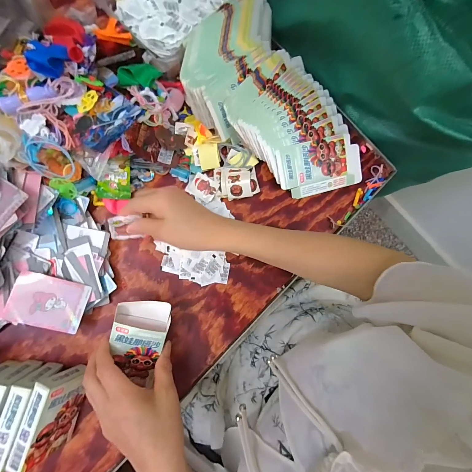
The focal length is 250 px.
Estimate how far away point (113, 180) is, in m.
0.346
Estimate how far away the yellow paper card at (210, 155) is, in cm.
37.7
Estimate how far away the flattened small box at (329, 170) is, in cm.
40.1
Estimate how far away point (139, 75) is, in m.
0.323
